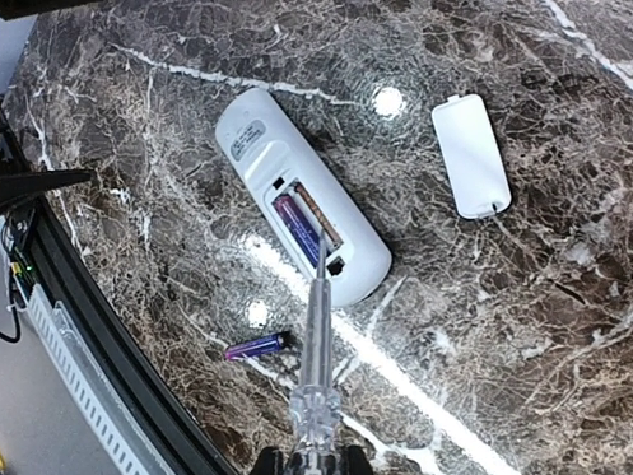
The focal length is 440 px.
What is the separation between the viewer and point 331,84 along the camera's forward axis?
24.5 cm

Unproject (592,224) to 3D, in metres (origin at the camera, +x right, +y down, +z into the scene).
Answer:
(0.129, -0.006, 0.175)

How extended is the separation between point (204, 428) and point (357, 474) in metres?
0.247

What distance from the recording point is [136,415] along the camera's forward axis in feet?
1.066

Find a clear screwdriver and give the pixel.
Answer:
(316, 369)

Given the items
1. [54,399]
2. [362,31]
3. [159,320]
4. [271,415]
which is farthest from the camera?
[54,399]

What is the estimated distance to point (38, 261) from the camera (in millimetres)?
415

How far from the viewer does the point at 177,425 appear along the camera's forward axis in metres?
0.302

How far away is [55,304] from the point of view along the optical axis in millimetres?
395

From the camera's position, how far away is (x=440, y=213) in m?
0.213

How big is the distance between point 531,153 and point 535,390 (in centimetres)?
11.4

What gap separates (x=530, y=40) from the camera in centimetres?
18.9

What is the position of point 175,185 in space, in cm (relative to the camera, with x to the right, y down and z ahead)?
(-10.3, -3.8, 30.6)

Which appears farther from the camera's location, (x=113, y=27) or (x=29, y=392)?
(x=29, y=392)

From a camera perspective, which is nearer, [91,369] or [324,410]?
[324,410]

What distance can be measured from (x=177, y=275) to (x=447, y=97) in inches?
8.44

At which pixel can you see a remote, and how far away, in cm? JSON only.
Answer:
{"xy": [273, 163], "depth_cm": 23.8}

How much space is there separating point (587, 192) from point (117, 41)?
40.1 cm

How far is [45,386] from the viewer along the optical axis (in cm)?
40.5
